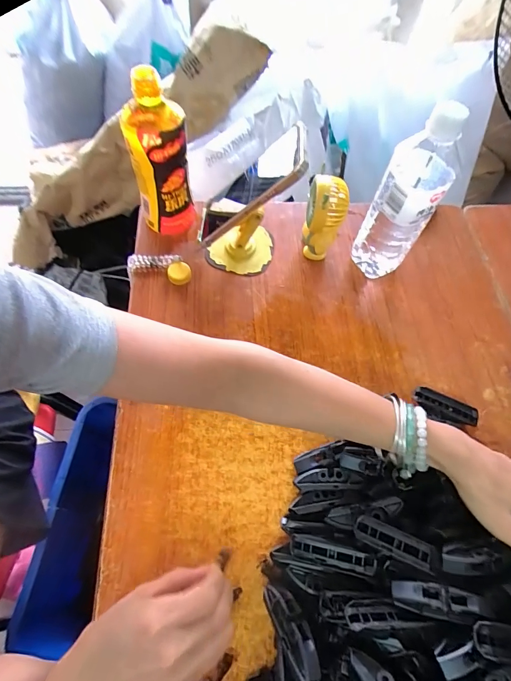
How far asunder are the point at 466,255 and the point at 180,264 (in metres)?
0.411

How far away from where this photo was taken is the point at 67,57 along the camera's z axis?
1.010m

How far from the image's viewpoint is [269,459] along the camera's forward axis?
388 mm

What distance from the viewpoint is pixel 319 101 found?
0.747m

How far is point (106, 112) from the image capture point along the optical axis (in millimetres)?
1161

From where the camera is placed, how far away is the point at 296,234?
21.01 inches

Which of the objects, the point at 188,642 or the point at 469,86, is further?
the point at 469,86

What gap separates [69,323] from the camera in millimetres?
233

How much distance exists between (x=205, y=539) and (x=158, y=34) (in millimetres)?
1172

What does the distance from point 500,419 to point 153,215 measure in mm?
503

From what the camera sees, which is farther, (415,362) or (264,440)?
(415,362)

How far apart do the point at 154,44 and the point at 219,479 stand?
1.099m

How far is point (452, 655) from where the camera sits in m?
0.264

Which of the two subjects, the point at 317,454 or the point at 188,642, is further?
the point at 317,454

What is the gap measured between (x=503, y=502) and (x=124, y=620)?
0.300 metres

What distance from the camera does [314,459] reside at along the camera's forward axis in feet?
1.224

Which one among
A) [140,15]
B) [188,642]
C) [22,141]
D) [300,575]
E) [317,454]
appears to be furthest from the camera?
[22,141]

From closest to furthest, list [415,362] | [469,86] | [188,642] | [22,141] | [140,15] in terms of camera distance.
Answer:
[188,642] → [415,362] → [469,86] → [140,15] → [22,141]

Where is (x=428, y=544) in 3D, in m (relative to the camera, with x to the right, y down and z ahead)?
(0.145, 0.171, 0.307)

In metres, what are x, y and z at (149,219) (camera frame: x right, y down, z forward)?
(-0.147, -0.167, 0.507)

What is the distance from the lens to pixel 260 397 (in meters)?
0.302

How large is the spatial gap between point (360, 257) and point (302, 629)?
1.399ft

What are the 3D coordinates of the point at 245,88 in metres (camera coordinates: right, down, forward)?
(-0.020, -0.496, 0.719)
